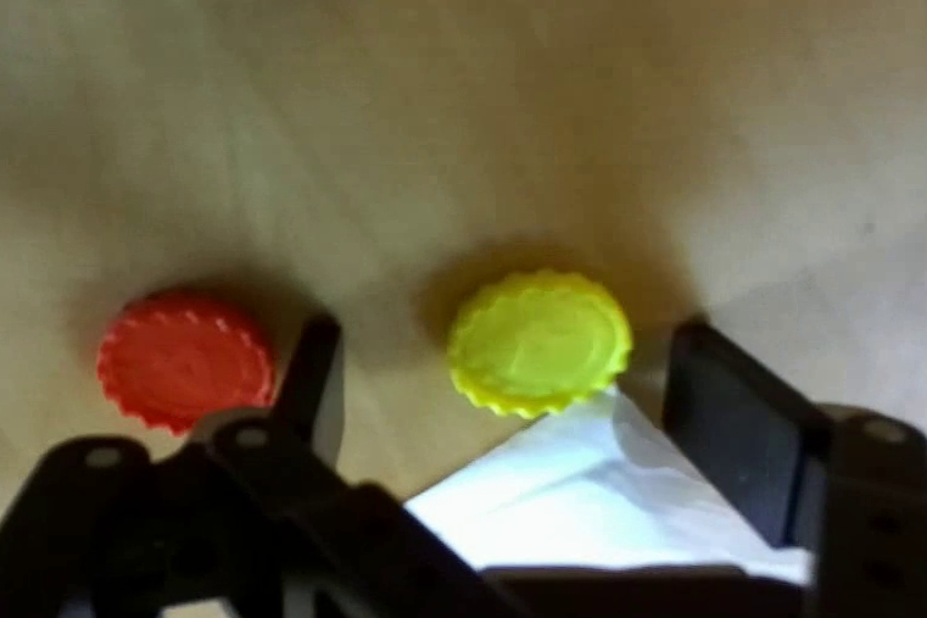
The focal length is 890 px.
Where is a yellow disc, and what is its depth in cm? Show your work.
Position in the image: (541, 344)
Edge pixels: (451, 377), (620, 308)
Apparent size = sqrt((620 - 451)^2 + (377 - 308)^2) = 183 px
Real size ≈ 3.2 cm
Depth = focal length * real size / apparent size = 890 * 3.2 / 183 = 15.6 cm
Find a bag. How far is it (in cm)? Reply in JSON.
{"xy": [596, 497], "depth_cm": 17.3}
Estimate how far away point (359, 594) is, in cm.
8.5
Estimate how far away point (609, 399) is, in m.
0.166
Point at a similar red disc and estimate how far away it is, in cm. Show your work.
Position in the image: (185, 362)
Edge pixels: (102, 386), (265, 330)
Apparent size = sqrt((265 - 102)^2 + (386 - 330)^2) = 172 px
Real size ≈ 3.2 cm
Depth = focal length * real size / apparent size = 890 * 3.2 / 172 = 16.6 cm
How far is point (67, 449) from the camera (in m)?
0.114
